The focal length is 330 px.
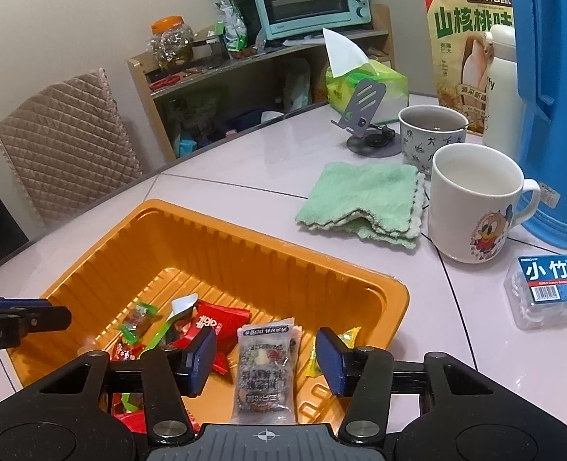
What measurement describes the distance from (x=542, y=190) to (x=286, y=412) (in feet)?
1.02

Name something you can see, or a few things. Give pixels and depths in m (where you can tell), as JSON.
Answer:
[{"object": "white cartoon mug", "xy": [475, 211], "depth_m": 0.224}, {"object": "blue thermos jug", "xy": [561, 96]}, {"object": "orange tray", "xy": [249, 255], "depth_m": 0.252}, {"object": "green cloth", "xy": [363, 202], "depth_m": 0.321}, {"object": "yellow candy", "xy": [344, 338]}, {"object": "small clear box", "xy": [552, 290]}]

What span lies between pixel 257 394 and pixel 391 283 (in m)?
0.11

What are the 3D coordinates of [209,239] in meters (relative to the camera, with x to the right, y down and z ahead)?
(-0.063, 0.008, 0.276)

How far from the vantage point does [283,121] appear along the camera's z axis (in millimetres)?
582

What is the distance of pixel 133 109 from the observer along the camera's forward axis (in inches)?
45.10

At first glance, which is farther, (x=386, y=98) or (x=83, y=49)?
(x=83, y=49)

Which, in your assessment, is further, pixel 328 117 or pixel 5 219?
pixel 5 219

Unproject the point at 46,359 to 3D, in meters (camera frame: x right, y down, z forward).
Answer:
(-0.214, 0.113, 0.224)

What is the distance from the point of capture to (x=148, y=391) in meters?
0.07

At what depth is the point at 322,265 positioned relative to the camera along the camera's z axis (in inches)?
8.51

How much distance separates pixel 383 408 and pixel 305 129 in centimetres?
52.4

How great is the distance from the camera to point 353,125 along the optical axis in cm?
42.8

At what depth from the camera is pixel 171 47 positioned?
0.92 m

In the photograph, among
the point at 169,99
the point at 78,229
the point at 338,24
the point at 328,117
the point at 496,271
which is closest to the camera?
the point at 496,271

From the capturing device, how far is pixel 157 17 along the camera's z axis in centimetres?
98.5

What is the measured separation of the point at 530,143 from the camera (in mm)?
253

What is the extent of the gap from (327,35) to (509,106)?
12.69 inches
